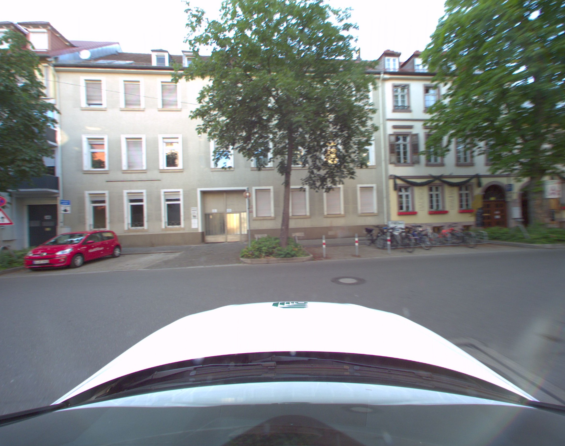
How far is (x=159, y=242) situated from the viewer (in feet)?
48.4

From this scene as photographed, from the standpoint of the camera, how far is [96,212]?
16734 millimetres

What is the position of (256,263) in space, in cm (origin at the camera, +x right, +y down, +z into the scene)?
(-103, 156, 856)

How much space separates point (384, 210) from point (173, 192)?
15062 millimetres

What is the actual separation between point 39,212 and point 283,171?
17.5m

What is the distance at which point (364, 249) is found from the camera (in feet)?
35.8

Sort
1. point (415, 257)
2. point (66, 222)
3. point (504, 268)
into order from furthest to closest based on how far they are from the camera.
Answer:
point (66, 222), point (415, 257), point (504, 268)

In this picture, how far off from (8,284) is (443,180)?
2273 centimetres

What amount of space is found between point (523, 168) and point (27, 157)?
70.5 feet

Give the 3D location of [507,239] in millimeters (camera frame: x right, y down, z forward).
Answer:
(11599, 869, 10918)

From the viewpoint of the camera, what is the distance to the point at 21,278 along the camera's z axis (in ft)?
25.4

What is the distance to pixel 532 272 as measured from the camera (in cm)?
549

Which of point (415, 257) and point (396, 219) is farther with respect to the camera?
point (396, 219)

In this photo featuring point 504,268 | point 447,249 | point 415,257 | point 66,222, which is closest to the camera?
point 504,268

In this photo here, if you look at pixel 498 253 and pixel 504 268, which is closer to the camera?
pixel 504 268

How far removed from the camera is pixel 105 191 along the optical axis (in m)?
14.6

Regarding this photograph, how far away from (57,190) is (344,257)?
18299mm

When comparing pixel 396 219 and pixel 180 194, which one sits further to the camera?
pixel 396 219

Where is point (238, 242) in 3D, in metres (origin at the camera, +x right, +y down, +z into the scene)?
(-3.10, 1.36, 15.48)

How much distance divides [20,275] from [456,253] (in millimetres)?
16977

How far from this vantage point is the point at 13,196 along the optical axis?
37.3 ft

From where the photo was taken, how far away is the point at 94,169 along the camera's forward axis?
48.2 ft

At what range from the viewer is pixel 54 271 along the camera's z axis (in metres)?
8.55
